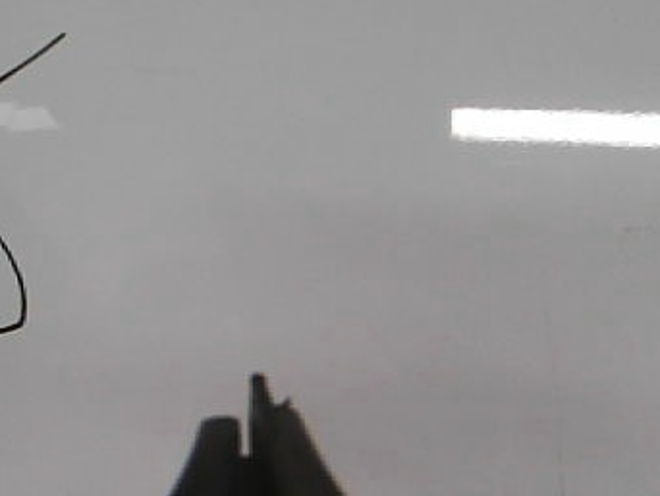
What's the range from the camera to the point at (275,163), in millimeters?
368 mm
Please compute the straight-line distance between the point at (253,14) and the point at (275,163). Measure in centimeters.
5.8 cm
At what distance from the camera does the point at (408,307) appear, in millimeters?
362 mm
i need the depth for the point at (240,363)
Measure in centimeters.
37.7 cm
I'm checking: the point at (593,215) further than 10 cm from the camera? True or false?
true
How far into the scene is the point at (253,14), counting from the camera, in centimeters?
36.5 cm
